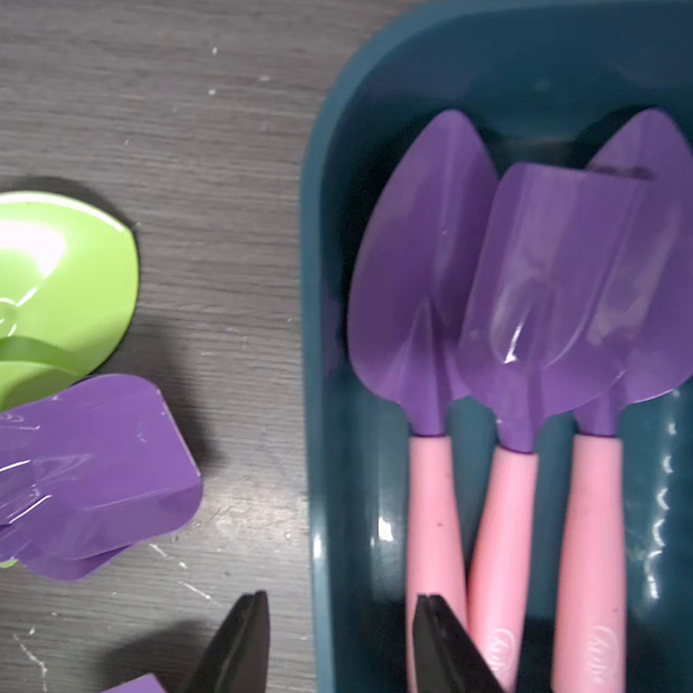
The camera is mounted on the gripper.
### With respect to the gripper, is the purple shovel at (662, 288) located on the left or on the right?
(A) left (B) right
(B)

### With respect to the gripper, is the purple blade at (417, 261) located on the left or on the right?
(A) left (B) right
(B)

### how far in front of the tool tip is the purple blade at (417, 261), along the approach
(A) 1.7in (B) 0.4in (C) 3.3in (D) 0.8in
(C)

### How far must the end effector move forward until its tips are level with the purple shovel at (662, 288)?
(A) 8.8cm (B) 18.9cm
(A)

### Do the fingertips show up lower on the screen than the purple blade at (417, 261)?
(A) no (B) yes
(B)

